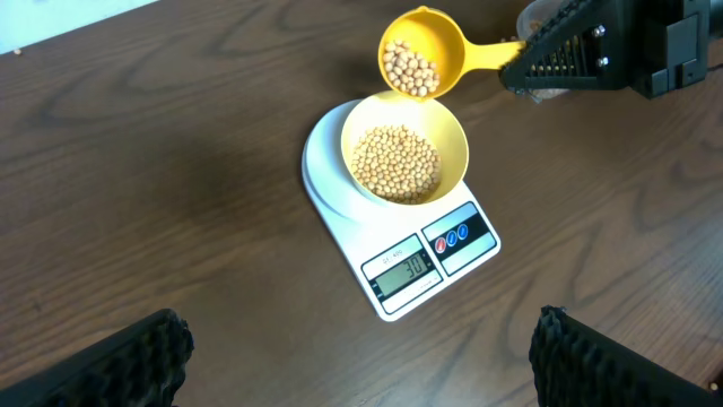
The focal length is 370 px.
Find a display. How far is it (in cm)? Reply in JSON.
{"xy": [402, 273], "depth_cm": 36.2}
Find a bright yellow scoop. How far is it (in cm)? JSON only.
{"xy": [425, 27], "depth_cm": 26.4}
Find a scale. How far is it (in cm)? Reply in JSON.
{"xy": [412, 247], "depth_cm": 37.0}
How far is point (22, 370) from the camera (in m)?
0.314
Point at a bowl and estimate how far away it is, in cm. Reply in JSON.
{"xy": [385, 109], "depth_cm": 37.9}
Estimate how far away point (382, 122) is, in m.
0.388
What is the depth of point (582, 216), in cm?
42.7
